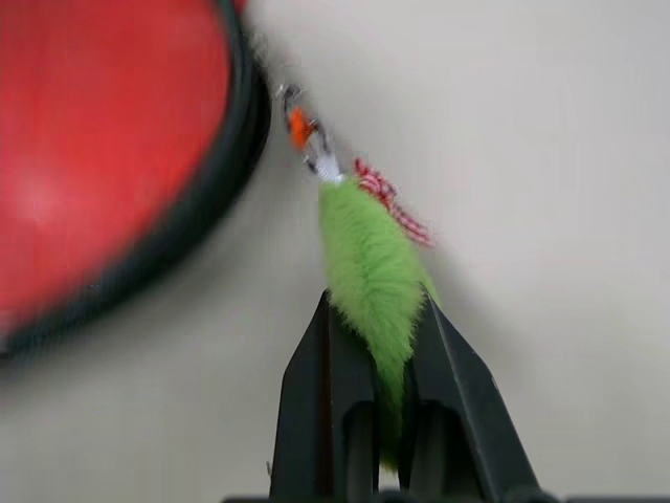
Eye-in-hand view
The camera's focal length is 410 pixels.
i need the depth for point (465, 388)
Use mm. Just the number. 61
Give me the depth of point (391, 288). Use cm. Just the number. 6.9
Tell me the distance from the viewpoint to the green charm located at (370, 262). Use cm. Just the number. 7.2
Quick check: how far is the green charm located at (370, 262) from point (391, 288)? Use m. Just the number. 0.006
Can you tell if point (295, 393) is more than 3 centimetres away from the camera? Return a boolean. True
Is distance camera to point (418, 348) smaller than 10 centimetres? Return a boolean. True
